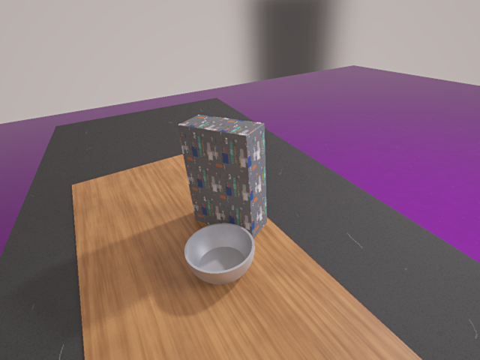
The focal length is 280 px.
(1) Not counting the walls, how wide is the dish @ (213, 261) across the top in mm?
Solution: approximately 83 mm
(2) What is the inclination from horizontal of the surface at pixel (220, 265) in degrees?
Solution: approximately 0 deg
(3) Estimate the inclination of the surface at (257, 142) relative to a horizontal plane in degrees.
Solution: approximately 90 deg
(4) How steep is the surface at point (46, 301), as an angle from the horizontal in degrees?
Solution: approximately 0 deg
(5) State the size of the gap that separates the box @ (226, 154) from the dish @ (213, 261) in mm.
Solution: approximately 14 mm
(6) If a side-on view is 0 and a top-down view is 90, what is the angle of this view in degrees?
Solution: approximately 30 deg
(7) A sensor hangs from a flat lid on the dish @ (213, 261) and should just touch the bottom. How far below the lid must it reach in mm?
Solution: approximately 31 mm
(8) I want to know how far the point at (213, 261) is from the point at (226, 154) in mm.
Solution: approximately 142 mm
